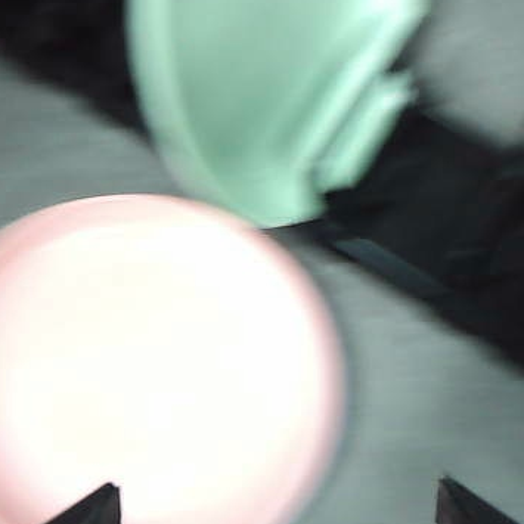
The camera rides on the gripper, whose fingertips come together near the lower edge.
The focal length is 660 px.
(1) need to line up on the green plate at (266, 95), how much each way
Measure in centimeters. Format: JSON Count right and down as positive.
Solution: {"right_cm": -1, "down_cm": -7}
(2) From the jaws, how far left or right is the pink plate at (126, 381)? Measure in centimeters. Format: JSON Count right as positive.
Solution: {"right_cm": -8}
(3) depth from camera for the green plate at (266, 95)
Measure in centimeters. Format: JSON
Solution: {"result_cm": 34}
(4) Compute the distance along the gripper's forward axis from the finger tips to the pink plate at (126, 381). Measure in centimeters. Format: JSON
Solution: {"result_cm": 23}
